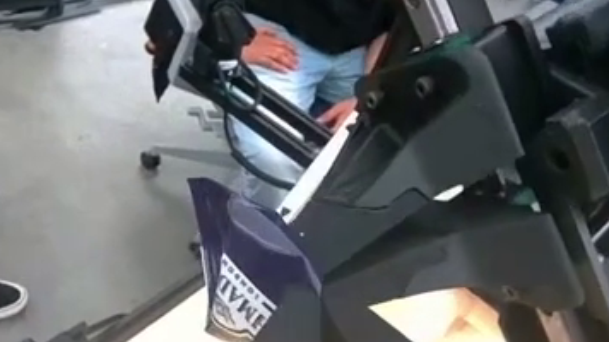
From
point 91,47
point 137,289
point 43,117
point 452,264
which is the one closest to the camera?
point 452,264

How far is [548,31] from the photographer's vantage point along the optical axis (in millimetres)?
147

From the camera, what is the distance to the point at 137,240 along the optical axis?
1591 millimetres

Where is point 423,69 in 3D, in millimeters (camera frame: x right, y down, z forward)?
(29, -25, 144)

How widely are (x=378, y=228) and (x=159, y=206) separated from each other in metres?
1.66

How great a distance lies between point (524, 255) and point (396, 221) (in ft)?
0.11

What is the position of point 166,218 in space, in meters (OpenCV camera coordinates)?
(-0.430, 0.147, 1.698)

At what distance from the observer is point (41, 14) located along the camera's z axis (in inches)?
93.31

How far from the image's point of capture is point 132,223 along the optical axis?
163.6 centimetres

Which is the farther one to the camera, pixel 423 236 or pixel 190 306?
pixel 190 306

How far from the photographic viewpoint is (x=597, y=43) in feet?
0.46

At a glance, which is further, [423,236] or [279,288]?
[423,236]

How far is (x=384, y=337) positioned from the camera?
3.14 inches

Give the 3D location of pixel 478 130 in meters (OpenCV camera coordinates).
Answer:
(0.041, -0.009, 0.135)

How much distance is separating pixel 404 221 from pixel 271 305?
0.169 ft

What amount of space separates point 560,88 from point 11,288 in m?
1.43

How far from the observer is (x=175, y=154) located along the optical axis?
1.89 meters

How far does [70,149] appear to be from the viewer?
70.92 inches

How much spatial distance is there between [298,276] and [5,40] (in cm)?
242.8

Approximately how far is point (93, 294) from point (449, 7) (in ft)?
4.71

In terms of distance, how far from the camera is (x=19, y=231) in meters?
1.49

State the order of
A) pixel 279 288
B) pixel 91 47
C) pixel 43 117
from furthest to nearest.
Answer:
pixel 91 47, pixel 43 117, pixel 279 288

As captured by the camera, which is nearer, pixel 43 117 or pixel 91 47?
pixel 43 117
